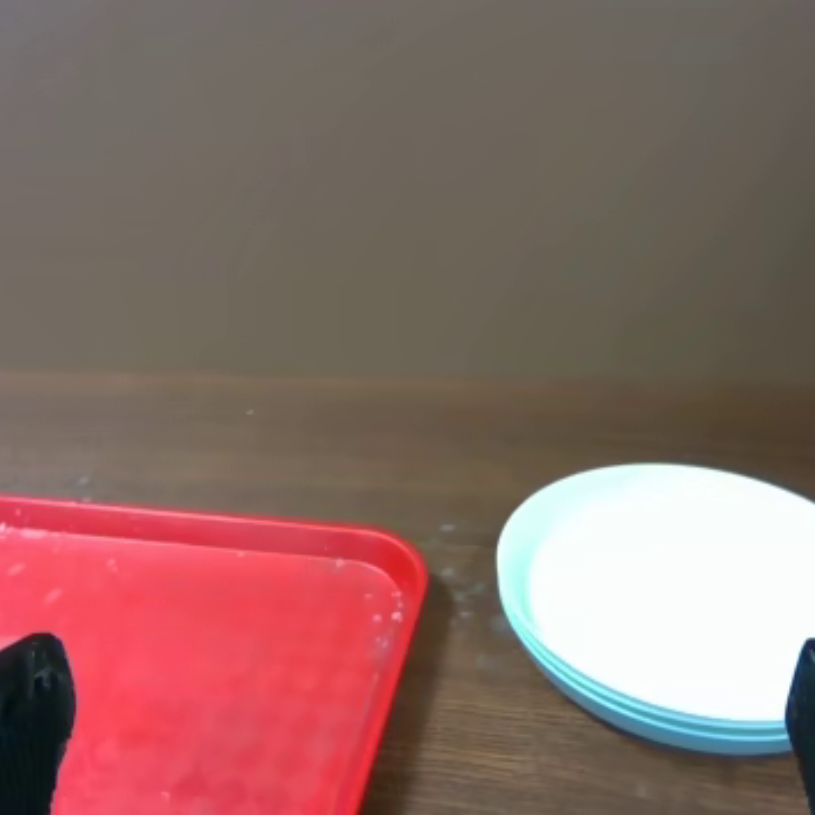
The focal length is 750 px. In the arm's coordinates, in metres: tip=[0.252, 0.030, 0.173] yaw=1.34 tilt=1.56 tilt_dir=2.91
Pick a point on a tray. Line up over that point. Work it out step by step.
Tray: pixel (231, 620)
Where the gripper would land: below the picture
Error right in the picture ≈ -0.110 m
Error up in the picture ≈ 0.221 m
Picture right, in the arm's axes = (cos(yaw), sin(yaw)) = (cos(1.34), sin(1.34)) = (0.229, 0.973)
Picture up, in the arm's axes = (-sin(yaw), cos(yaw)) = (-0.973, 0.229)
Move = error right · picture right + error up · picture up = -0.110 · (0.229, 0.973) + 0.221 · (-0.973, 0.229) = (-0.240, -0.056) m
New position = tip + move = (0.252, 0.030) + (-0.240, -0.056) = (0.012, -0.026) m
Length of the move = √((-0.240)² + (-0.056)²) = 0.246 m
Lined up before the move (within 0.02 m)? 0.246 ≥ 0.02, so no
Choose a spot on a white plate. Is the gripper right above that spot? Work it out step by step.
White plate: pixel (680, 572)
Where the gripper would land: below the picture
Error right in the picture ≈ 0.123 m
Error up in the picture ≈ 0.250 m
Picture right, in the arm's axes = (cos(yaw), sin(yaw)) = (cos(1.34), sin(1.34)) = (0.229, 0.973)
Picture up, in the arm's axes = (-sin(yaw), cos(yaw)) = (-0.973, 0.229)
Move = error right · picture right + error up · picture up = 0.123 · (0.229, 0.973) + 0.250 · (-0.973, 0.229) = (-0.215, 0.177) m
New position = tip + move = (0.252, 0.030) + (-0.215, 0.177) = (0.037, 0.207) m
Length of the move = √((-0.215)² + 0.177²) = 0.278 m
Lined up (within 0.02 m)? 0.278 ≥ 0.02, so no
